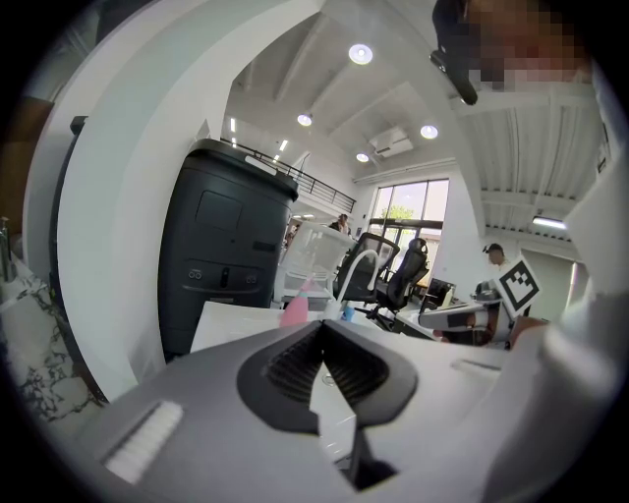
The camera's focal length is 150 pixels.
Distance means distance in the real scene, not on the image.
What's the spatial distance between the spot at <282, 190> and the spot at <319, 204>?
~6.0m
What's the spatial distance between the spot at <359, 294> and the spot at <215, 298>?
~1.1m
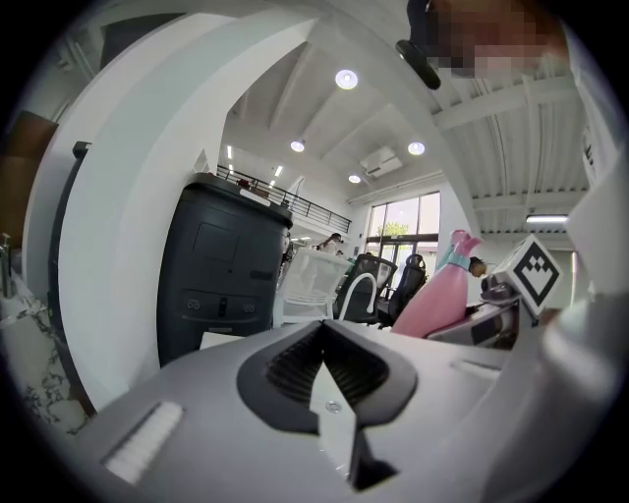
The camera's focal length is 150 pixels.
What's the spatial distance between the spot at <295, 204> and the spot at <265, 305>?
~6.0m
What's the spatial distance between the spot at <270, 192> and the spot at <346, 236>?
~4.2m
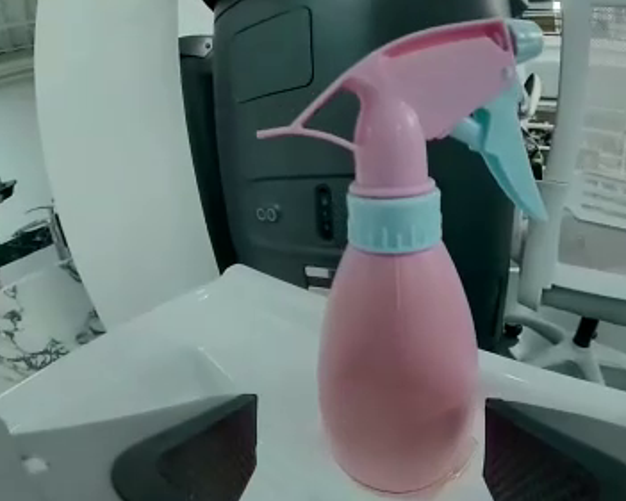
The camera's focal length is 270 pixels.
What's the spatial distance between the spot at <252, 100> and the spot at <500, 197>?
~0.4m
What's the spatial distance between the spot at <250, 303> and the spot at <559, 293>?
~0.5m
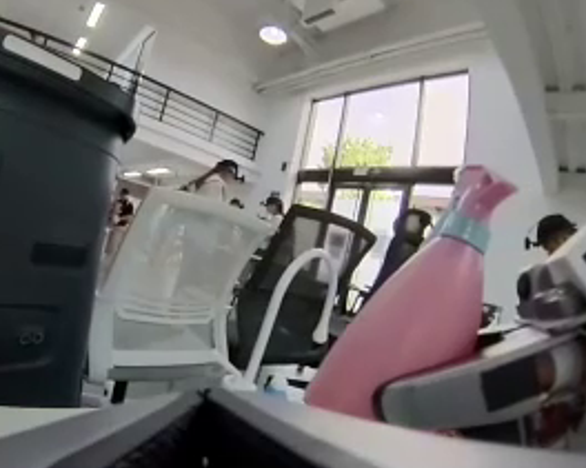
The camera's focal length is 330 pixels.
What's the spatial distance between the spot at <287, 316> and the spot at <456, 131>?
~5.2m
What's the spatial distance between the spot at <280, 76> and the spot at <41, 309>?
~7.1m
